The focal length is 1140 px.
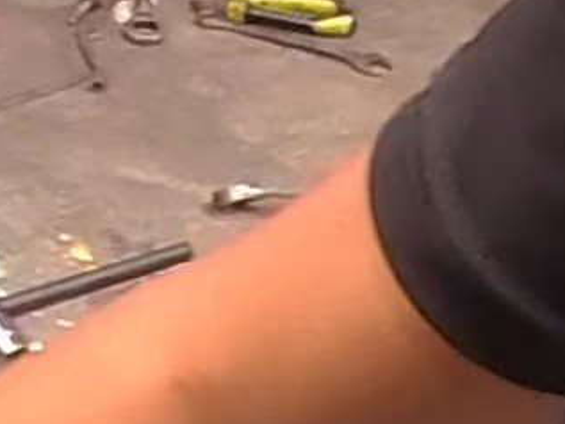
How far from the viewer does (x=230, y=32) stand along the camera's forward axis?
46.29 inches

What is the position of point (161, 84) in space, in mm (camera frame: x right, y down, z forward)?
(-115, -120, 1066)

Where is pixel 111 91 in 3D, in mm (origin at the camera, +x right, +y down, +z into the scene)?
(-158, -111, 1039)

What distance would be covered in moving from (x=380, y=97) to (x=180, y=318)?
86.7 cm

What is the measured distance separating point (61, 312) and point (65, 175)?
17.2 cm

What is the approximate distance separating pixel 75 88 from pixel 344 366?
2.725 feet

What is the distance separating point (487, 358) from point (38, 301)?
1.899ft

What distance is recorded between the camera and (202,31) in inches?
46.11

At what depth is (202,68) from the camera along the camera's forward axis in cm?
110.2

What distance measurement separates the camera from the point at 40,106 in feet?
3.308

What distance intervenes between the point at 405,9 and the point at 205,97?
30.9 centimetres

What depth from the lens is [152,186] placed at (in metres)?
0.918

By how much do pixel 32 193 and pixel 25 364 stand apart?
2.044ft

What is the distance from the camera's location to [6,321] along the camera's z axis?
738 millimetres

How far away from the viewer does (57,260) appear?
828mm

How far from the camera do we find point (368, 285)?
0.236 m

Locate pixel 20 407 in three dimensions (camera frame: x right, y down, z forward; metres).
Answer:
(-0.064, 0.048, 0.275)

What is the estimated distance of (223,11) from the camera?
121.6 centimetres
